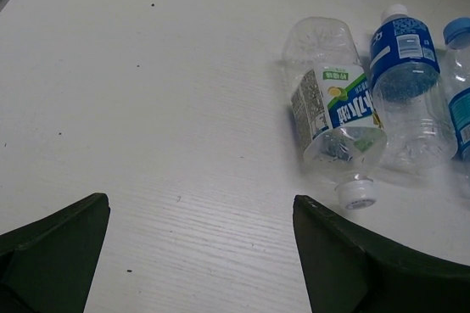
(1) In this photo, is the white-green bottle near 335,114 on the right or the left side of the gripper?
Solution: right
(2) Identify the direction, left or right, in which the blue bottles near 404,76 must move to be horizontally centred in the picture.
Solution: left
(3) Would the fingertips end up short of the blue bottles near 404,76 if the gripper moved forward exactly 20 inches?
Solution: nope
